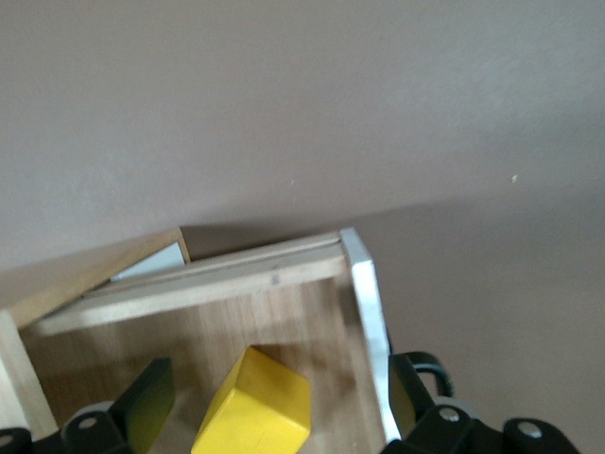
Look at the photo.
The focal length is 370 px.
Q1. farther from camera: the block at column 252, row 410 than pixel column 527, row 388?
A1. No

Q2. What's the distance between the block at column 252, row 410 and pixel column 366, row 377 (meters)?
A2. Approx. 0.080 m

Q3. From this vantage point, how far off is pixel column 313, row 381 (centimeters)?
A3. Approx. 23.9 cm

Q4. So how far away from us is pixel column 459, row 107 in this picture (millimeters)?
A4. Approx. 314 mm

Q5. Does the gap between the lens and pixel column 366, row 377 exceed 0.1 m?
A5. Yes

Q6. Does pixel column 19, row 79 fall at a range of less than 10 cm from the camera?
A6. No

